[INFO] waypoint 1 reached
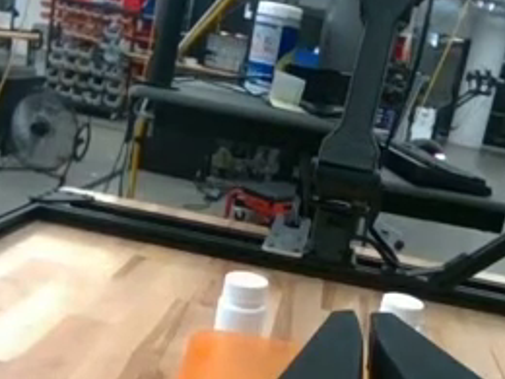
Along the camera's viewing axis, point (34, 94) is 154 inches out.
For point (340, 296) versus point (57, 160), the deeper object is point (57, 160).
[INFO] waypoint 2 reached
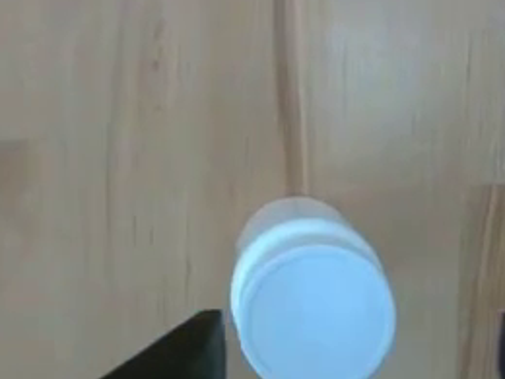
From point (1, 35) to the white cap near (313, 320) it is 5 inches.
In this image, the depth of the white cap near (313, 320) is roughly 5 inches.
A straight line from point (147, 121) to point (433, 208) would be 4 inches long.
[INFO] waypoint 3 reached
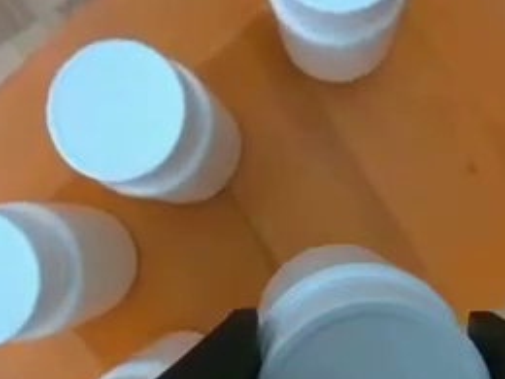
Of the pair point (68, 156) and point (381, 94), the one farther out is point (381, 94).
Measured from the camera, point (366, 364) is 3 inches away.
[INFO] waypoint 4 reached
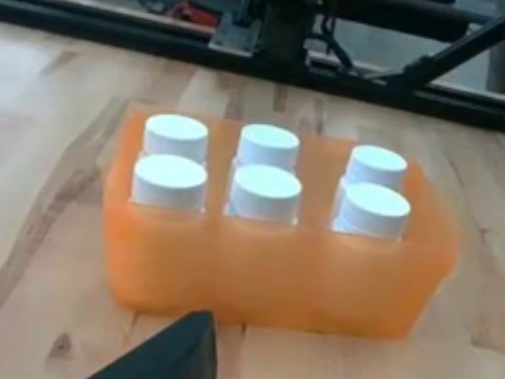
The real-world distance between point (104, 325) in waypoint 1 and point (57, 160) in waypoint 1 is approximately 142 inches.
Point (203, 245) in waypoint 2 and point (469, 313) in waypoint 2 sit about 4 inches from each other.
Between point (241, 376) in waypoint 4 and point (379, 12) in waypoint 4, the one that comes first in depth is point (241, 376) in waypoint 4.
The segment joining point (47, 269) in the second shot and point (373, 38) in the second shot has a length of 5 inches.
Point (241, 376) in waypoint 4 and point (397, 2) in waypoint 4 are 39 inches apart.
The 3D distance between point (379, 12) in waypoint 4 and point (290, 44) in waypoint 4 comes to 19 inches.
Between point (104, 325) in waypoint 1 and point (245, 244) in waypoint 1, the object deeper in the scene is point (245, 244) in waypoint 1.
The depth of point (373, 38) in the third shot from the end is 8 inches.
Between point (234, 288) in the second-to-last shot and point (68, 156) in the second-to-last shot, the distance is 3 inches.
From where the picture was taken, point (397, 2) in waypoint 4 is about 44 inches away.
